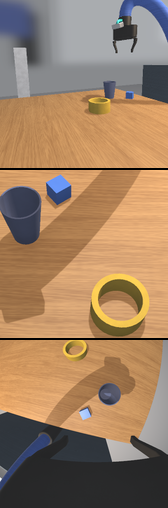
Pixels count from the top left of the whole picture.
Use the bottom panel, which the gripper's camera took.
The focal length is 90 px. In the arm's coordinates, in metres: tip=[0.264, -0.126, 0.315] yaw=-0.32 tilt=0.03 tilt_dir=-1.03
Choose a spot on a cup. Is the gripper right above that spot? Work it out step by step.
Cup: pixel (109, 394)
Where the gripper would land: (94, 409)
Offset right in the image: about 0.063 m
Offset up in the image: about 0.071 m
Image right, in the arm's axes = (cos(yaw), sin(yaw)) = (cos(-0.32), sin(-0.32)) = (0.949, -0.315)
Image up, in the arm's axes = (-sin(yaw), cos(yaw)) = (0.315, 0.949)
Move = offset right * image right + offset up * image up = 0.063 * (0.949, -0.315) + 0.071 * (0.315, 0.949) = (0.082, 0.048) m
Target = tip + move = (0.264, -0.126) + (0.082, 0.048) = (0.346, -0.078) m
Distance to move = sqrt(0.082^2 + 0.048^2) = 0.095 m
Lined up (within 0.02 m)? 0.095 >= 0.02, so no
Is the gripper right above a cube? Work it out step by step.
Cube: pixel (85, 413)
Where the gripper would land: (94, 409)
Offset right in the image: about -0.040 m
Offset up in the image: about -0.009 m
Image right, in the arm's axes = (cos(yaw), sin(yaw)) = (cos(-0.32), sin(-0.32)) = (0.949, -0.315)
Image up, in the arm's axes = (-sin(yaw), cos(yaw)) = (0.315, 0.949)
Move = offset right * image right + offset up * image up = -0.040 * (0.949, -0.315) + (-0.009) * (0.315, 0.949) = (-0.041, 0.004) m
Target = tip + move = (0.264, -0.126) + (-0.041, 0.004) = (0.223, -0.122) m
Distance to move = sqrt((-0.041)^2 + 0.004^2) = 0.041 m
Lined up (within 0.02 m)? 0.041 >= 0.02, so no
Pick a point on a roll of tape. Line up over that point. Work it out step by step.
Roll of tape: pixel (72, 344)
Where the gripper would land: (94, 409)
Offset right in the image: about -0.102 m
Offset up in the image: about 0.309 m
Image right, in the arm's axes = (cos(yaw), sin(yaw)) = (cos(-0.32), sin(-0.32)) = (0.949, -0.315)
Image up, in the arm's axes = (-sin(yaw), cos(yaw)) = (0.315, 0.949)
Move = offset right * image right + offset up * image up = -0.102 * (0.949, -0.315) + 0.309 * (0.315, 0.949) = (0.001, 0.325) m
Target = tip + move = (0.264, -0.126) + (0.001, 0.325) = (0.265, 0.199) m
Distance to move = sqrt(0.001^2 + 0.325^2) = 0.325 m
Lined up before the move (within 0.02 m)? 0.325 >= 0.02, so no
